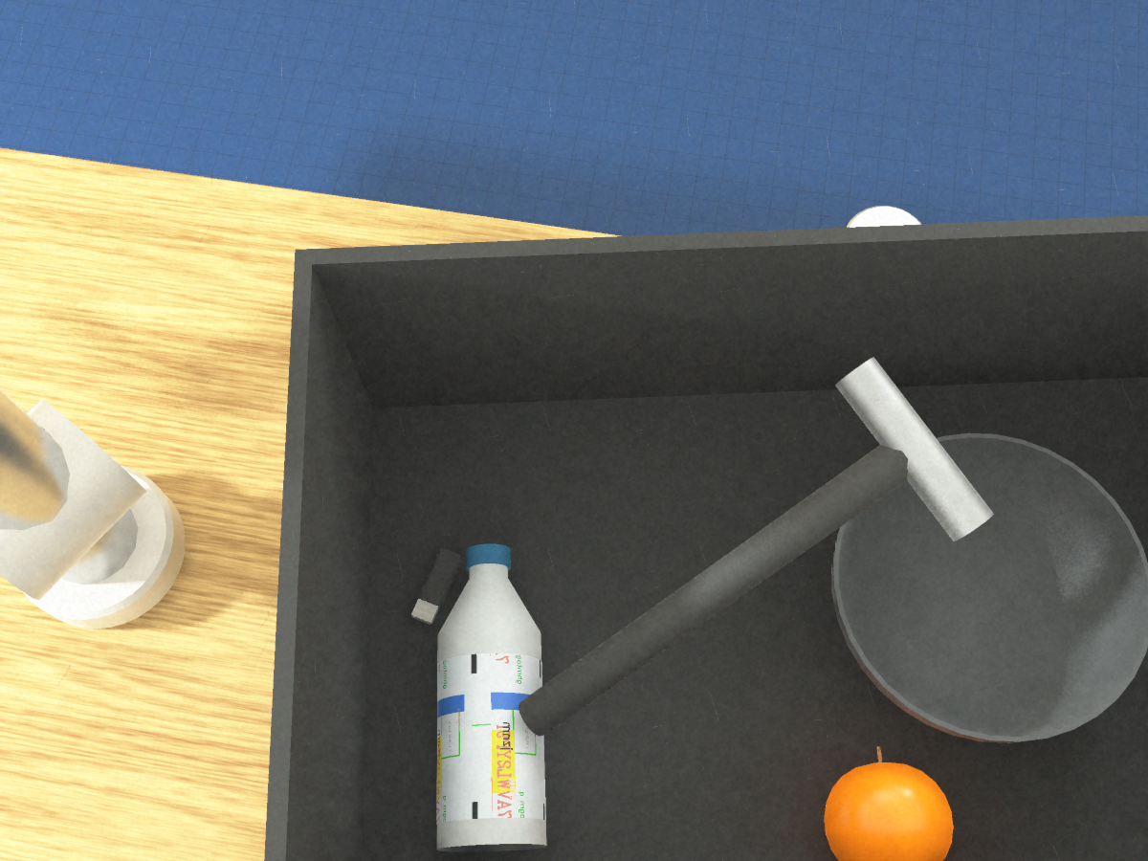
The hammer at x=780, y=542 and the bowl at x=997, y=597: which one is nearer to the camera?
The hammer
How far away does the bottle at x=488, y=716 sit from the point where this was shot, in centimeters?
Approx. 79.0 cm
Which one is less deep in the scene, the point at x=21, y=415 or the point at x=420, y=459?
The point at x=21, y=415
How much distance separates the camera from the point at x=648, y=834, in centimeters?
Approx. 82.8 cm
